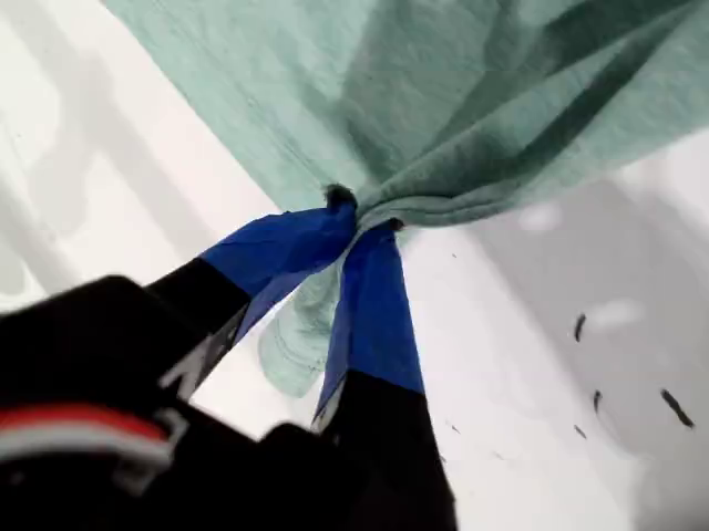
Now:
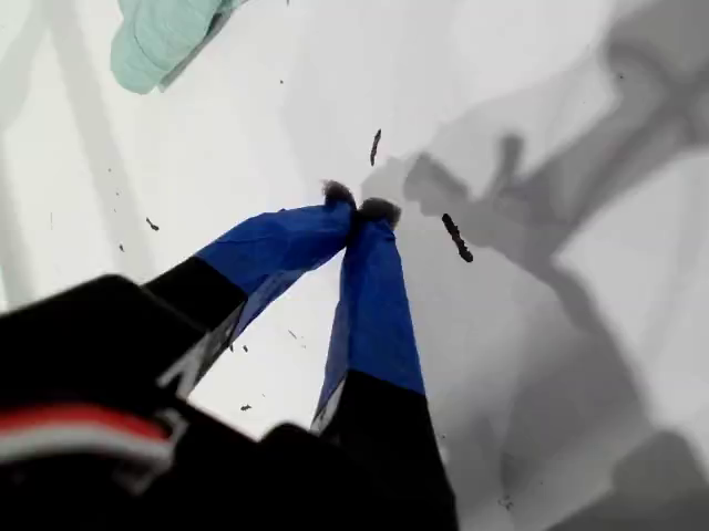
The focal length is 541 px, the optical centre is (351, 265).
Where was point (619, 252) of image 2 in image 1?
out of view
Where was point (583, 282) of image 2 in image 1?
out of view
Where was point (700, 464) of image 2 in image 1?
out of view
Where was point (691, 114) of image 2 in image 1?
out of view
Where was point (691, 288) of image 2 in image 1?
out of view
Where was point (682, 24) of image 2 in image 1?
out of view
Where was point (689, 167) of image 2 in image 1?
out of view
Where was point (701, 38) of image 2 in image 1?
out of view
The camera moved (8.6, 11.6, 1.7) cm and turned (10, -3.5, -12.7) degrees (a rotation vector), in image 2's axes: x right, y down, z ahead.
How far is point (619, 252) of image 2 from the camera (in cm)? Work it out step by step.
In image 1: out of view, so can't triangulate
Depth: about 13.1 cm
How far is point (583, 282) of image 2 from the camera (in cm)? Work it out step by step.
In image 1: out of view, so can't triangulate
Depth: about 13.8 cm
